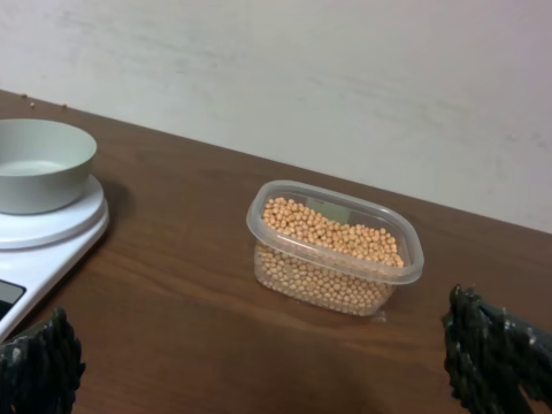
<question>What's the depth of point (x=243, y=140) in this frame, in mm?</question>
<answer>Roughly 610 mm.</answer>
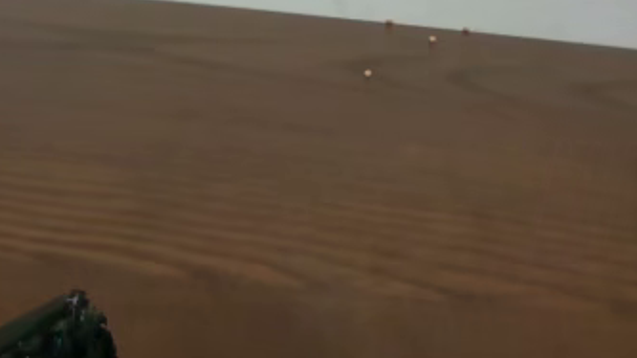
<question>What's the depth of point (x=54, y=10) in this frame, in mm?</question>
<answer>Roughly 587 mm.</answer>
